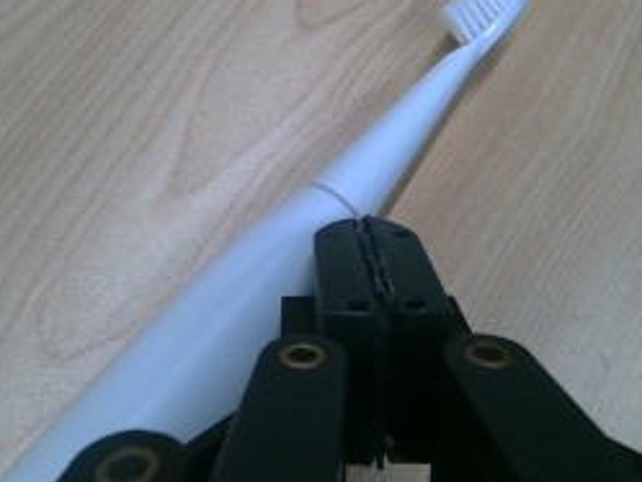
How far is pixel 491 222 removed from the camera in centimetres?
13.7

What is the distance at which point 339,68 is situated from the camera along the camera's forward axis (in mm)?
142

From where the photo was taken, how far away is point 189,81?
13.2 cm

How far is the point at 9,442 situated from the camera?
0.334 ft

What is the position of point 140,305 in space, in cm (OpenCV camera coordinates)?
(-3.7, 1.3, 11.4)

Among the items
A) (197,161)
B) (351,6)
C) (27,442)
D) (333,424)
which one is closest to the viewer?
(333,424)

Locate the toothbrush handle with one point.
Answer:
(259, 300)

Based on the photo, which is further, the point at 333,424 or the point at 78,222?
the point at 78,222

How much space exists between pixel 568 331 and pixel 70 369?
0.110 m

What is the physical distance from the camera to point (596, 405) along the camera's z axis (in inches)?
5.07

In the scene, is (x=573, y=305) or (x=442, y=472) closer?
(x=442, y=472)

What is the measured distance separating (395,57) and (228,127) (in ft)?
0.161

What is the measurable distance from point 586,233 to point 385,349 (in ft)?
0.291

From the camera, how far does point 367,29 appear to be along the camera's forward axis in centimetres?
14.7

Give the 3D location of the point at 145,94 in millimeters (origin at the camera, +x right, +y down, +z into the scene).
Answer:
(-41, -34, 129)

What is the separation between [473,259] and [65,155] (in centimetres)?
9.5

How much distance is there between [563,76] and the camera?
156 millimetres

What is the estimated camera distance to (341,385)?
6.6 cm
